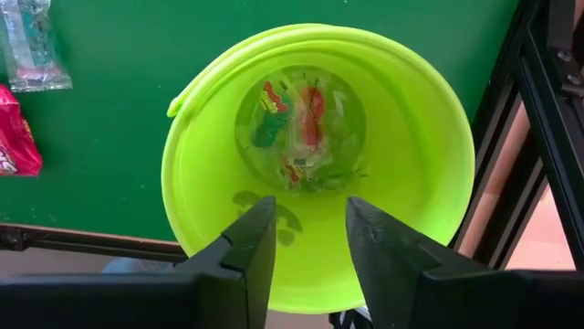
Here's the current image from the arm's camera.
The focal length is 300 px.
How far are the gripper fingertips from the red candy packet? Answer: 25.1 centimeters
